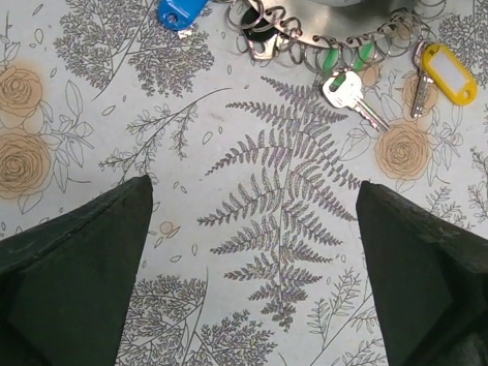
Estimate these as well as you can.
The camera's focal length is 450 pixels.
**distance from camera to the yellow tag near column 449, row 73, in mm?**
It's about 298 millimeters away.

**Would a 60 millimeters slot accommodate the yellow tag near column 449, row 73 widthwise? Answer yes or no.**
Yes

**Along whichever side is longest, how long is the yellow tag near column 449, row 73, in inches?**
Best guess, 2.0 inches.

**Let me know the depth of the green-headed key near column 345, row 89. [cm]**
Somewhere near 27.5 centimeters.

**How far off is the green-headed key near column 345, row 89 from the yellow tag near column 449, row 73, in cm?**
approx 7.9 centimeters

